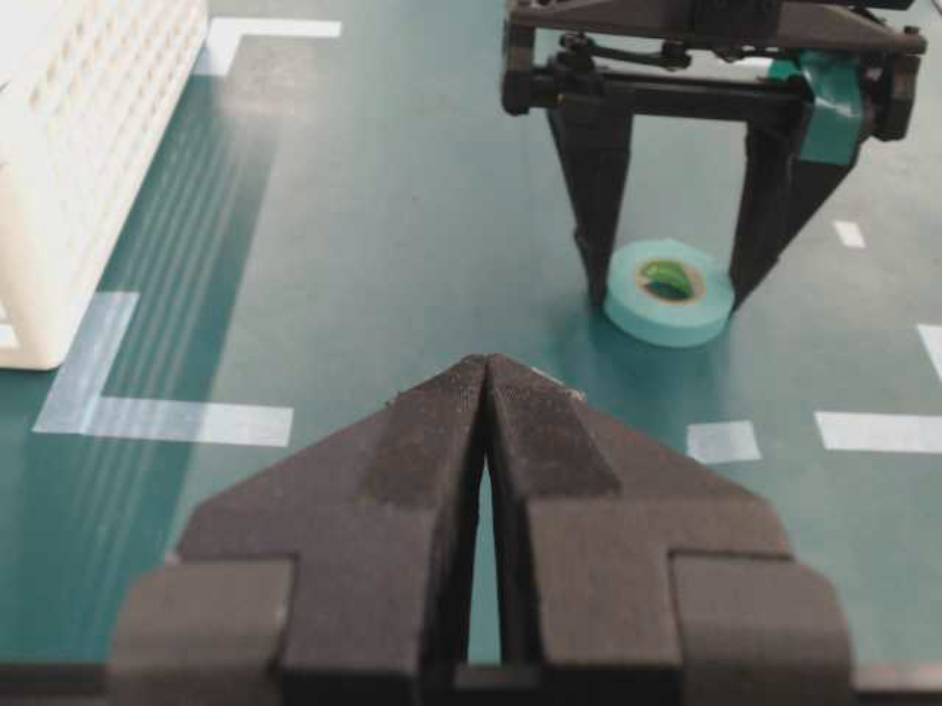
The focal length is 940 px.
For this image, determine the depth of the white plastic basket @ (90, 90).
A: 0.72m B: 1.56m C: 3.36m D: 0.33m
D

